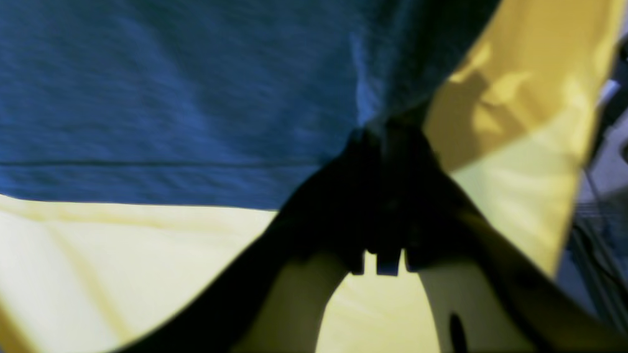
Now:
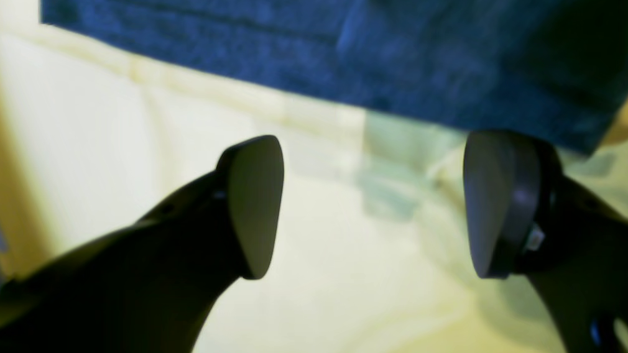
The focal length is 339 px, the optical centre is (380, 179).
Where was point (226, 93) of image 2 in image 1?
[105, 214]
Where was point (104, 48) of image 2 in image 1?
[8, 199]
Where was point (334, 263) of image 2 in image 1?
hidden
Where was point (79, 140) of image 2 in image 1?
[16, 273]
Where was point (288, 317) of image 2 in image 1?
out of view
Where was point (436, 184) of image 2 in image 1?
hidden
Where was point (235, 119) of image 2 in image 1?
[119, 232]
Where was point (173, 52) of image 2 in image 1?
[56, 193]
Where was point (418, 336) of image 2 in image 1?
out of view
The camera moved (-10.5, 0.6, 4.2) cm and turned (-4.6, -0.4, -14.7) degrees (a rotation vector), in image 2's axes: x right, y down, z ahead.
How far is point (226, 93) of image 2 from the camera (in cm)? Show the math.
In image 1: (105, 214)
Lens distortion: small
Corrected for the turn = (105, 214) rotated by (4.6, 0.4, 14.7) degrees = (112, 117)
Shift in x = 112 − 226 = -114 px
Pixels from centre = 112 − 380 = -268 px
Depth = (focal length × move right − pixels from centre × move ahead) ÷ shift = (339 × (-10.5) − (-268) × 4.2) ÷ (-114) = (-3559.5 − (-1125.6)) ÷ (-114) = -2433.9 ÷ (-114) = 21.4 cm
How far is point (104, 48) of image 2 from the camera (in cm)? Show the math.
In image 1: (8, 199)
Lens distortion: too large to triangulate
Estimated depth ≈ 22.0 cm
